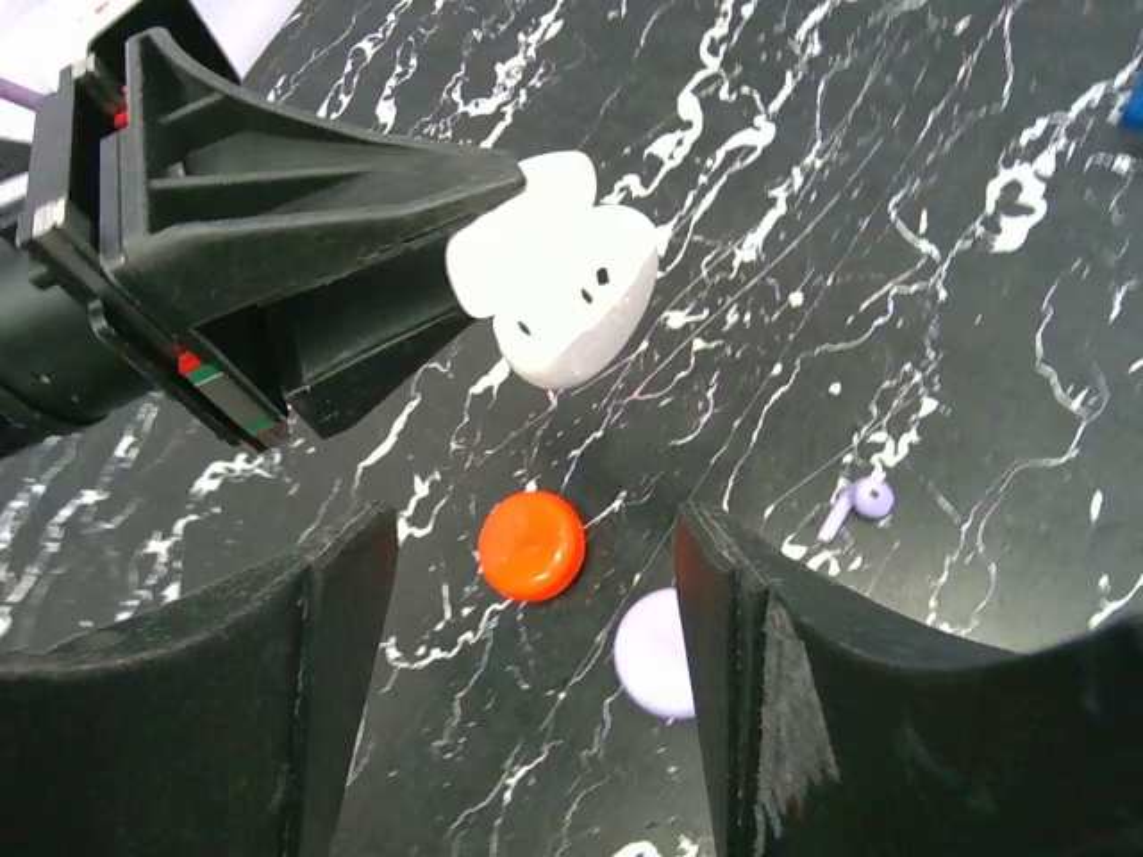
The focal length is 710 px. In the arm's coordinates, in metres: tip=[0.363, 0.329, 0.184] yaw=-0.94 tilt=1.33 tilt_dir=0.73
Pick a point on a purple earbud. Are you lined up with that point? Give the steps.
Purple earbud: at (870, 499)
Spot straight below the gripper: (698, 630)
Offset right in the picture ~ 0.074 m
Offset up in the picture ~ 0.042 m
Picture right, in the arm's axes = (cos(yaw), sin(yaw)) = (cos(-0.94), sin(-0.94)) = (0.590, -0.808)
Picture up, in the arm's axes = (-sin(yaw), cos(yaw)) = (0.808, 0.590)
Move = offset right * picture right + offset up * picture up = 0.074 * (0.590, -0.808) + 0.042 * (0.808, 0.590) = (0.078, -0.035) m
New position = tip + move = (0.363, 0.329) + (0.078, -0.035) = (0.441, 0.294) m
Distance to move = sqrt(0.078**2 + (-0.035)**2) = 0.085 m
Lined up (within 0.02 m)? 0.085 >= 0.02, so no
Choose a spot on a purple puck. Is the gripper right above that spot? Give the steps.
Purple puck: at (652, 670)
Spot straight below the gripper: (698, 630)
Offset right in the picture ~ -0.014 m
Offset up in the picture ~ -0.017 m
Picture right, in the arm's axes = (cos(yaw), sin(yaw)) = (cos(-0.94), sin(-0.94)) = (0.590, -0.808)
Picture up, in the arm's axes = (-sin(yaw), cos(yaw)) = (0.808, 0.590)
Move = offset right * picture right + offset up * picture up = -0.014 * (0.590, -0.808) + (-0.017) * (0.808, 0.590) = (-0.022, 0.001) m
New position = tip + move = (0.363, 0.329) + (-0.022, 0.001) = (0.341, 0.330) m
Distance to move = sqrt((-0.022)**2 + 0.001**2) = 0.022 m
Lined up (within 0.02 m)? 0.022 >= 0.02, so no
